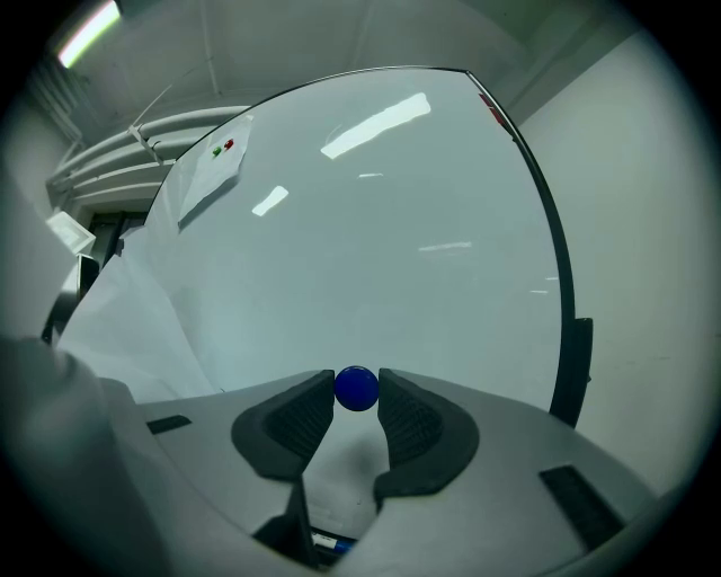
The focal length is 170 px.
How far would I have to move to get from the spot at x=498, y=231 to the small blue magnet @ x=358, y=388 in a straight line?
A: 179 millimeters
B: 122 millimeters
A
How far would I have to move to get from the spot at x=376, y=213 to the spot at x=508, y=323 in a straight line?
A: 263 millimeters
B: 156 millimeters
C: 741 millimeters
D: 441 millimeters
B
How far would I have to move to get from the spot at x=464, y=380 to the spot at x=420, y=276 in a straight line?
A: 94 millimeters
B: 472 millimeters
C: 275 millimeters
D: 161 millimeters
A
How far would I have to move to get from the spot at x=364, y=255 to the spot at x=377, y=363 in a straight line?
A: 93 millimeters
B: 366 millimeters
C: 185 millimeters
A
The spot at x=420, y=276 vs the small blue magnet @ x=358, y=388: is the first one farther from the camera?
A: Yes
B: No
A
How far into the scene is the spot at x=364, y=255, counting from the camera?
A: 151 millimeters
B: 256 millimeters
A
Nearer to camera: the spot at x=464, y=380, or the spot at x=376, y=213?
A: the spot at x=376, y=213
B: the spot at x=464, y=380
B
